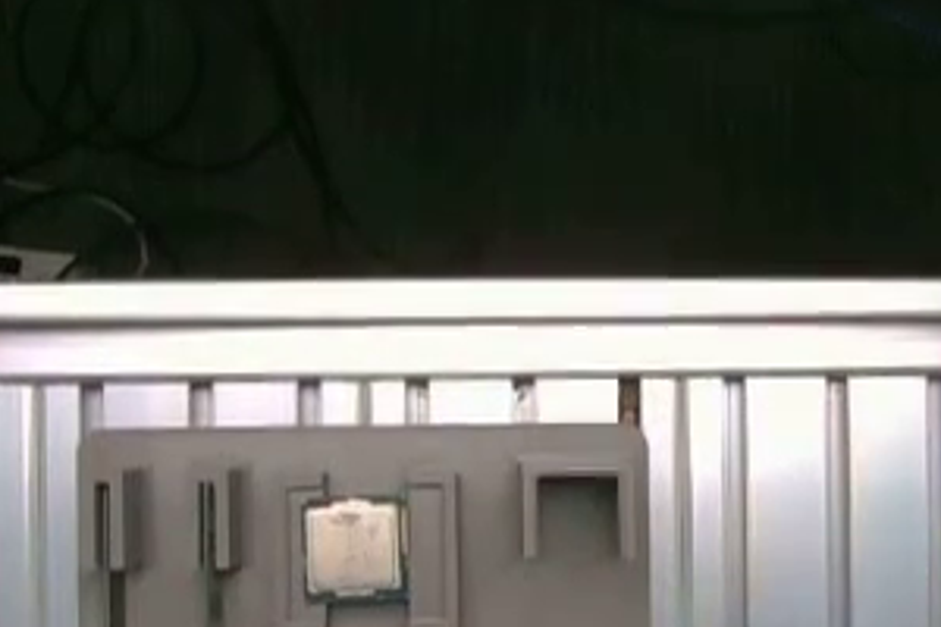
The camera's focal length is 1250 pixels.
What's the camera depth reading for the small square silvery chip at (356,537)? 44.2 cm
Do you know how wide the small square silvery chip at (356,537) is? 3.4 cm
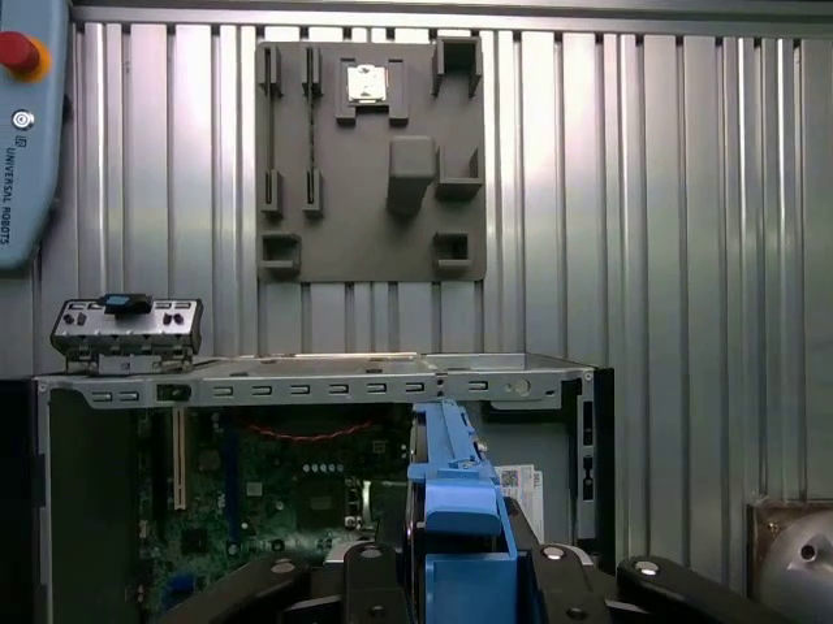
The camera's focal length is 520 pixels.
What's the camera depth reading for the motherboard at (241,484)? 44.7 cm
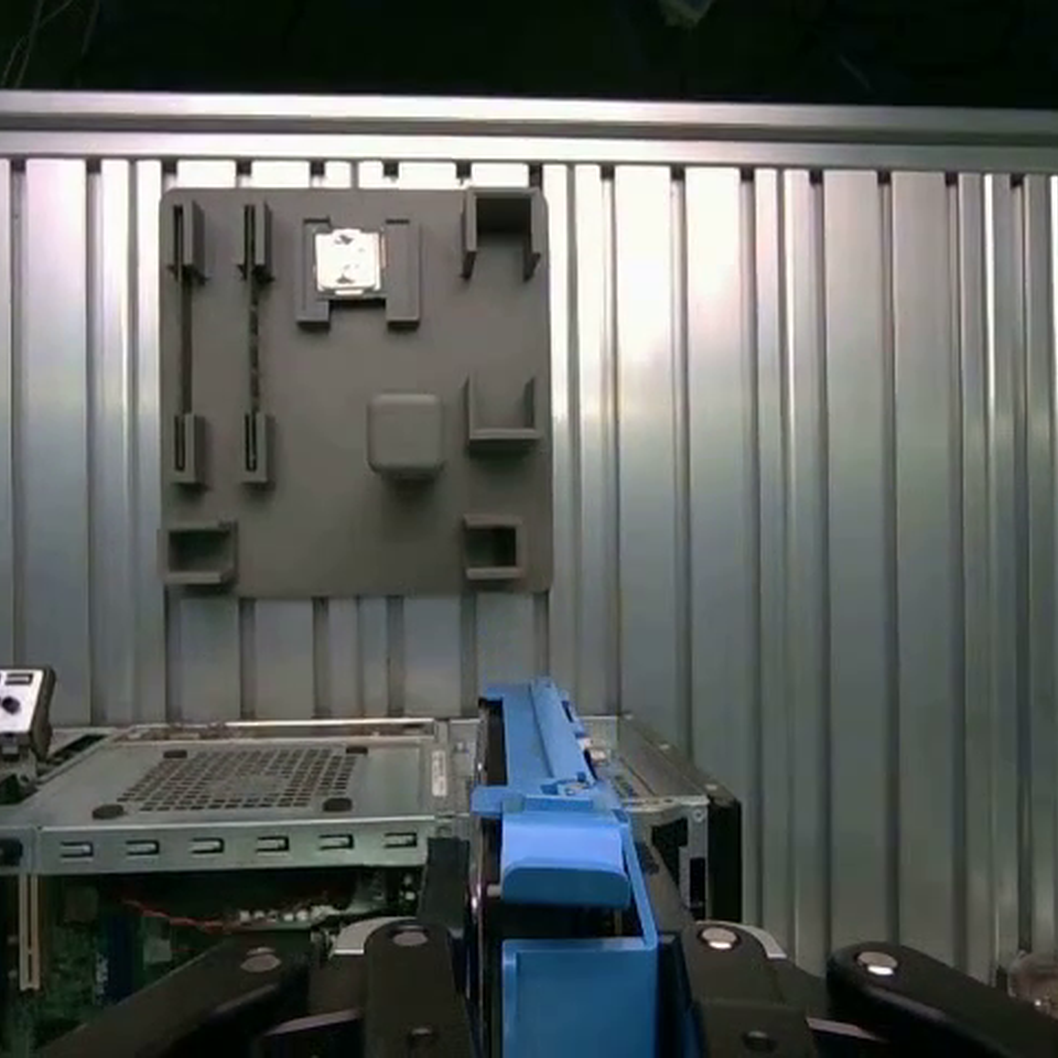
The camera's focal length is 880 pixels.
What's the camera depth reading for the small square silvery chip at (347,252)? 45.1 cm
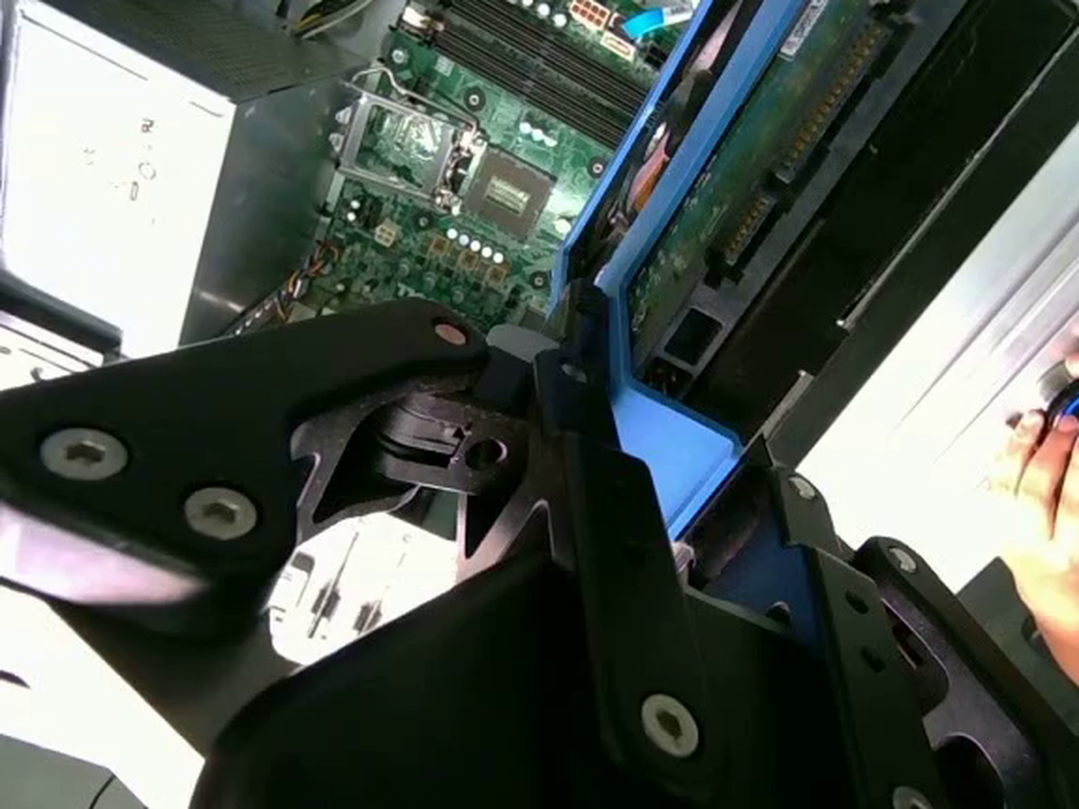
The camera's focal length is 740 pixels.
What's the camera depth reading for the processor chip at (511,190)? 41.7 cm
